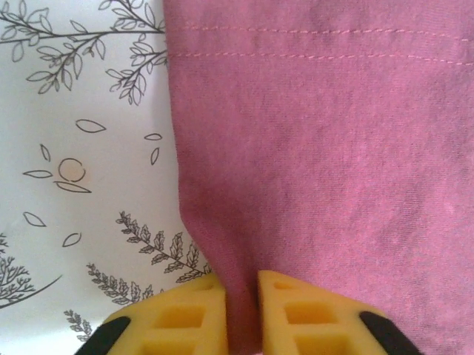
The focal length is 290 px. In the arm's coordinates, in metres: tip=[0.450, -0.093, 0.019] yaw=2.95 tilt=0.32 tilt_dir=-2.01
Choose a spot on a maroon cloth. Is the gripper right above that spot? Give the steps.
Maroon cloth: at (323, 114)
Where the gripper would land: (245, 283)
Offset right in the image ≈ 0.022 m
Offset up in the image ≈ 0.053 m
Image right, in the arm's axes = (cos(yaw), sin(yaw)) = (cos(2.95), sin(2.95)) = (-0.982, 0.190)
Image up, in the arm's axes = (-sin(yaw), cos(yaw)) = (-0.190, -0.982)
Move = offset right × image right + offset up × image up = 0.022 × (-0.982, 0.190) + 0.053 × (-0.190, -0.982) = (-0.032, -0.048) m
Goal = tip + move = (0.450, -0.093) + (-0.032, -0.048) = (0.418, -0.141) m
Length of the move = √((-0.032)² + (-0.048)²) = 0.058 m
Lined up (within 0.02 m)? 0.058 ≥ 0.02, so no
